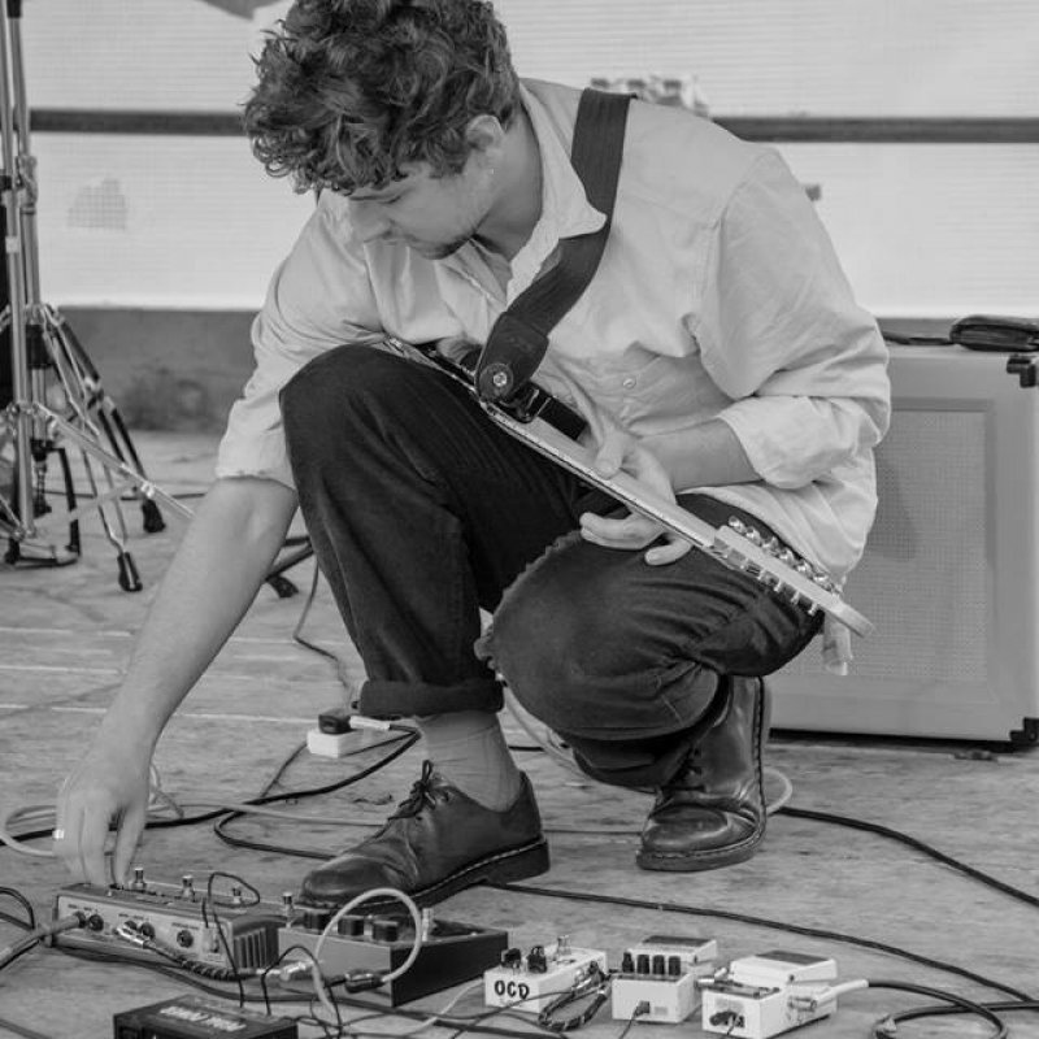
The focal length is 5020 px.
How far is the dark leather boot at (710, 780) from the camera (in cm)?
569.0
